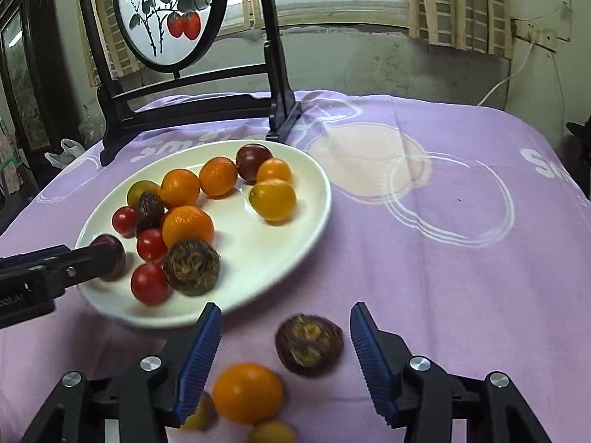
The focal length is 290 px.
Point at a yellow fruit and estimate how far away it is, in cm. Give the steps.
Location: (271, 198)
Opposite edges: (250, 204), (296, 197)
Span in pixels = sqrt((296 - 250)^2 + (204 - 197)^2) = 47 px
Physical span: about 4.0 cm
Distance from the camera = focal length * physical span / span in pixels = 290 * 4.0 / 47 = 24.7 cm
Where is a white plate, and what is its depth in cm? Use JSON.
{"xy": [258, 252], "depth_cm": 23.5}
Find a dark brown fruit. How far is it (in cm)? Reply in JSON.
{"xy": [309, 344], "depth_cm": 15.9}
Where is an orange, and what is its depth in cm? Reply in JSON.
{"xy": [248, 391], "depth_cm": 13.2}
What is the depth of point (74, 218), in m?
0.325
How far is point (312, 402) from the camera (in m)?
0.150
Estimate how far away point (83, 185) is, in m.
0.392
